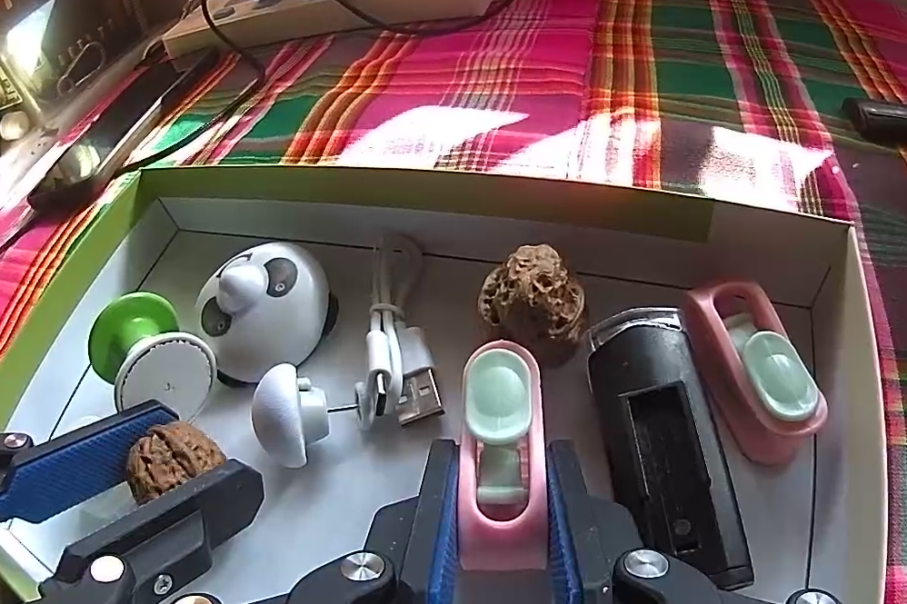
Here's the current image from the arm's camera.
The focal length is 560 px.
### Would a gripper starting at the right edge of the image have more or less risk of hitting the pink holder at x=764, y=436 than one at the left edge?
More.

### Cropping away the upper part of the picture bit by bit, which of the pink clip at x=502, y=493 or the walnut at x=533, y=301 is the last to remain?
The pink clip.

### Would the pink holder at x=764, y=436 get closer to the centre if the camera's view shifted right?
Yes.

